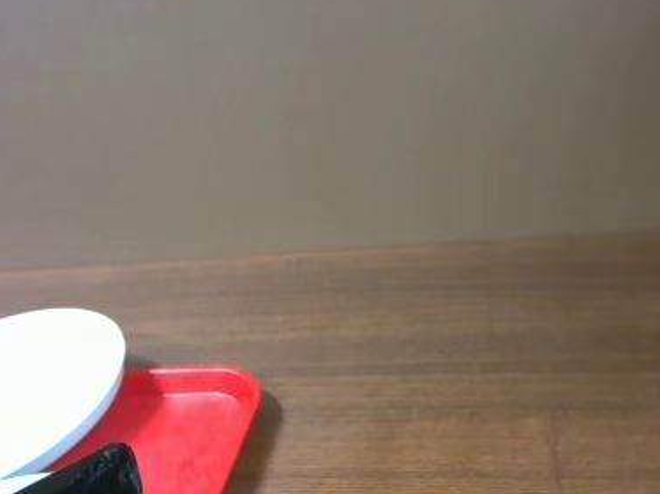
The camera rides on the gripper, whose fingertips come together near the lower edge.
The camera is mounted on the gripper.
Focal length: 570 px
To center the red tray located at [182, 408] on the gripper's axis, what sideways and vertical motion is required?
Left by 16.4 cm and down by 18.8 cm.
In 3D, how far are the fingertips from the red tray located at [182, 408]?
Approx. 35.2 cm.
